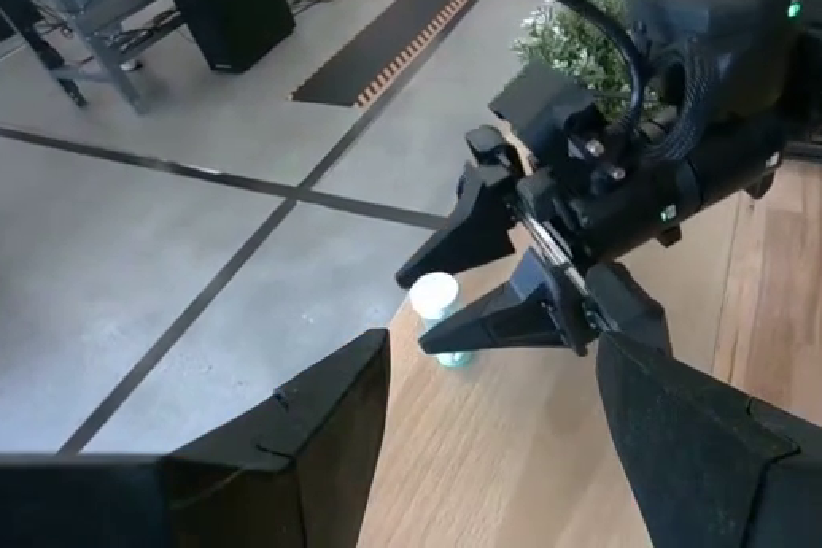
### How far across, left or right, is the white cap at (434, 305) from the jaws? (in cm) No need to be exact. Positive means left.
2

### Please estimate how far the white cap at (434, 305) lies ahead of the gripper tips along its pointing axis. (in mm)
153

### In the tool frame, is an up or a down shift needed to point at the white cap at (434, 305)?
down

